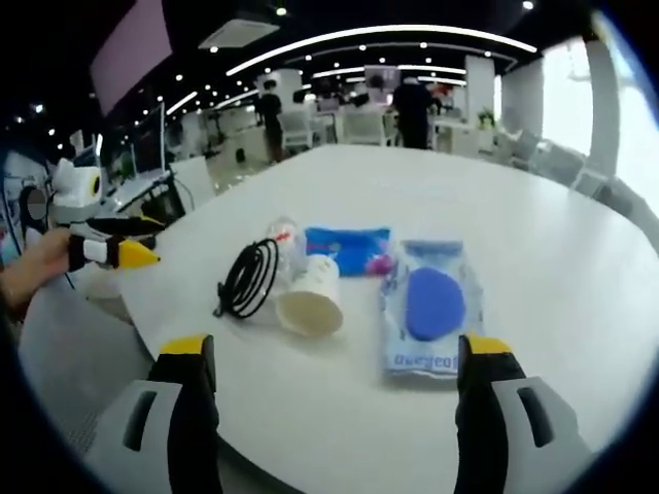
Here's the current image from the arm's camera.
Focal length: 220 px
### camera to the white paper cup distance pls
20.9cm

### Before the grasp: does the white paper cup fit within a 3cm grip aperture? Answer yes or no.
no

### how far away is the blue wet-wipe pack seen at x=430, y=292 from the camera in this shot
24.6cm

